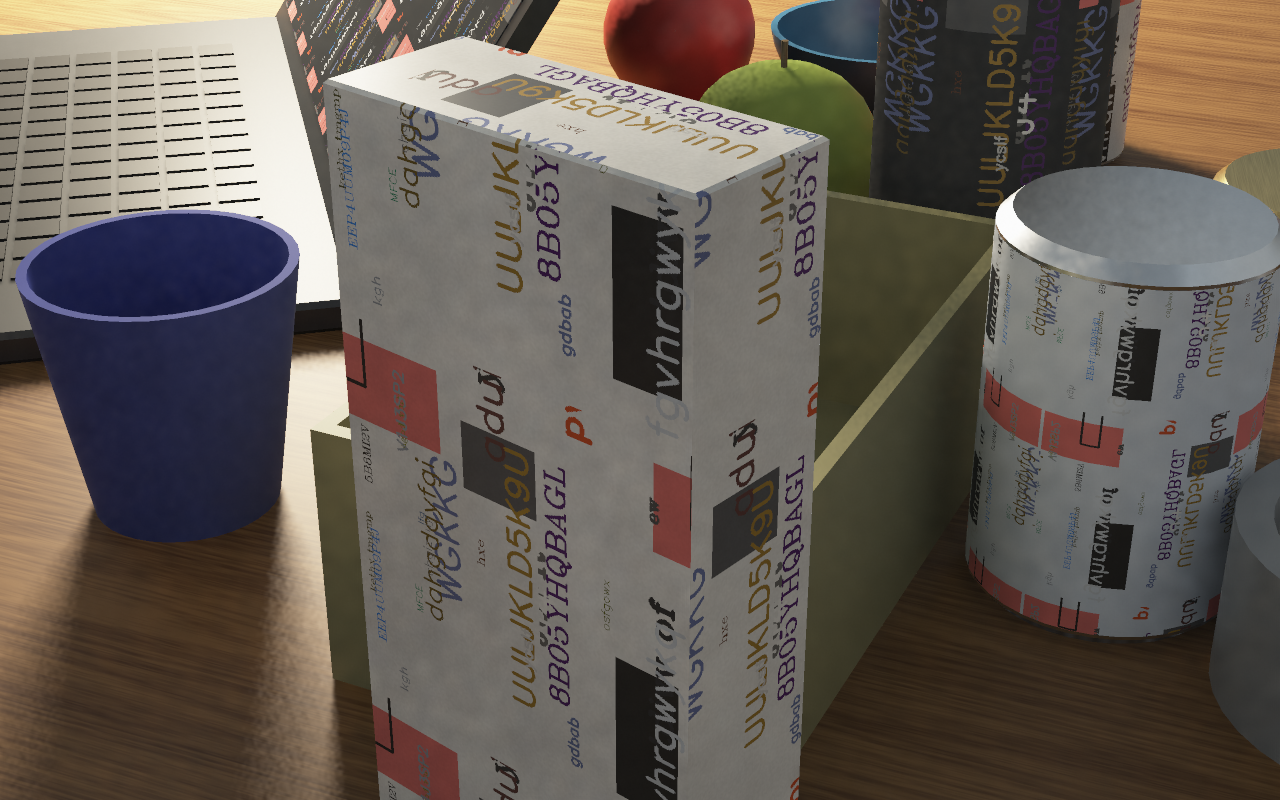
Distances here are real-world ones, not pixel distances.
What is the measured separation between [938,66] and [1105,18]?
5.4cm

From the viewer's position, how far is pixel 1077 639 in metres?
0.518

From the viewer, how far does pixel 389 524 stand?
414 millimetres

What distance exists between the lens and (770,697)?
39.4cm

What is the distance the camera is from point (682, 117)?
1.166 feet

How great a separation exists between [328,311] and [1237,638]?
0.339 meters

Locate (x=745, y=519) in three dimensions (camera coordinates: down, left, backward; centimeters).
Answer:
(2.2, -2.0, -36.5)

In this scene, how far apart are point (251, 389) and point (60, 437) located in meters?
0.105

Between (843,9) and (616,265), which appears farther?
(843,9)

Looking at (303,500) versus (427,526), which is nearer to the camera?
(427,526)

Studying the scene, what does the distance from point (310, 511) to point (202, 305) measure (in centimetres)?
7.3

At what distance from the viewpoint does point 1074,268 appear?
47.1 centimetres

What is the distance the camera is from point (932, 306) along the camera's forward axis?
60.2cm

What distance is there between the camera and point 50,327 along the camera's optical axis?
0.527 m

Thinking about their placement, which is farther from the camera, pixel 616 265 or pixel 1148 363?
pixel 1148 363

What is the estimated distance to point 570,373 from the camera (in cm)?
35.8

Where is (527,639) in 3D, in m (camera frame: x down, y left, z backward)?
(0.049, 0.023, -0.396)
